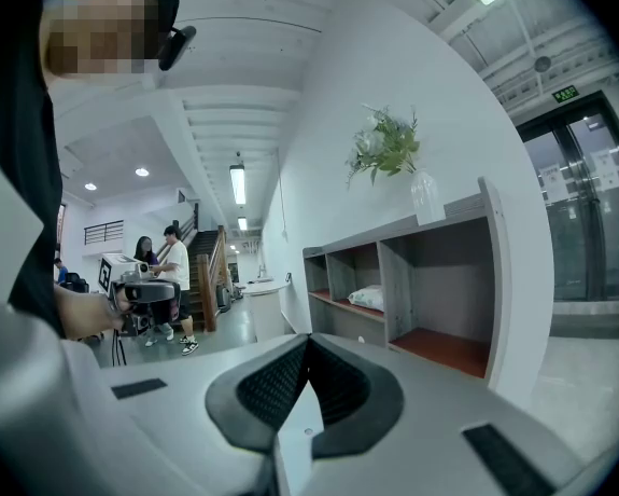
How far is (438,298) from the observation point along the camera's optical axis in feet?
1.147

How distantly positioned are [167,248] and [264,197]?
9.202ft

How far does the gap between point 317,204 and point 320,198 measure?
53 mm

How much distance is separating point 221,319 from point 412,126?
3.676 metres

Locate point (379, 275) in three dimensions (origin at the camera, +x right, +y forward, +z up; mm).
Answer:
(258, 568, -100)

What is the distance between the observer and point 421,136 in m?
0.345

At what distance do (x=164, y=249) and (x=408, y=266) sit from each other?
15.586 feet

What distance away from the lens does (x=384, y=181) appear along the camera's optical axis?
508 millimetres

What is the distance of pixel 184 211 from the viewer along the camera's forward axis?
161.39 inches

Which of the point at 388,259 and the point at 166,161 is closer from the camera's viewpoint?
the point at 388,259

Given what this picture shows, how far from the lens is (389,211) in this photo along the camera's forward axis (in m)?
0.507

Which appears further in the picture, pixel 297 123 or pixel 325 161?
pixel 297 123

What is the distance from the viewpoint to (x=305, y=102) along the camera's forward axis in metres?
1.080

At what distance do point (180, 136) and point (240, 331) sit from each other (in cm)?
268.9

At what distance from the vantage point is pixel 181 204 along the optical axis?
156.18 inches

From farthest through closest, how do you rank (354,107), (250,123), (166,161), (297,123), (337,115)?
(166,161) → (250,123) → (297,123) → (337,115) → (354,107)

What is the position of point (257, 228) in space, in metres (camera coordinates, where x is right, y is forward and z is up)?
(-1.229, 3.755, 0.478)

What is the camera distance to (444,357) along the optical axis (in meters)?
0.240

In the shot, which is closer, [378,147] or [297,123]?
[378,147]

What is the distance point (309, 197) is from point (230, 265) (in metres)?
3.492

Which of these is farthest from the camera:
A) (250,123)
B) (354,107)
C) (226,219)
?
(226,219)

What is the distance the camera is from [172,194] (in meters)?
3.531

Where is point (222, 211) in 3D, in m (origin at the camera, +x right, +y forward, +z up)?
(-2.117, 3.633, 0.888)
